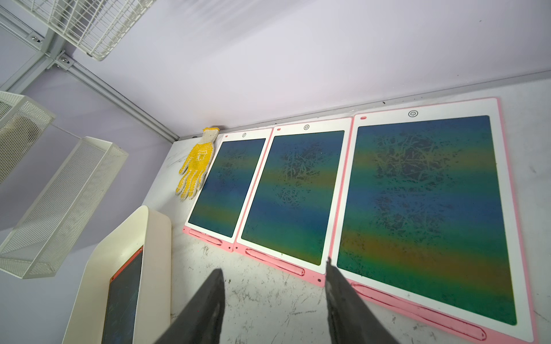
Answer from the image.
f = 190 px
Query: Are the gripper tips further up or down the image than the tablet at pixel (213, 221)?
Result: Down.
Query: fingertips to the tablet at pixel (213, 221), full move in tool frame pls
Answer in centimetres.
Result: 14.1cm left, 22.0cm down, 29.3cm forward.
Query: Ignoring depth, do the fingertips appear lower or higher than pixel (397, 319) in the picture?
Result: Higher.
